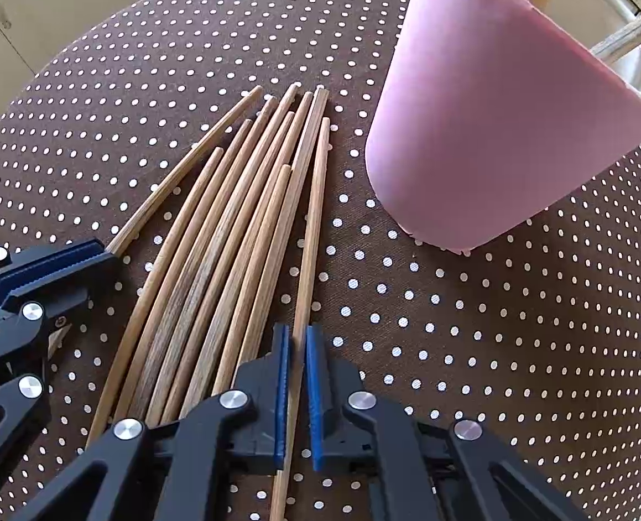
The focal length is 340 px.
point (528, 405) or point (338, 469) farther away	Point (528, 405).
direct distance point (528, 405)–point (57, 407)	20 cm.
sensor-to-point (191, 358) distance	11 cm.
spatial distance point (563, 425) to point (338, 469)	12 cm.
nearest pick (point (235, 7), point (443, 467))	Point (443, 467).
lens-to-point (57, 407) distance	10 cm.
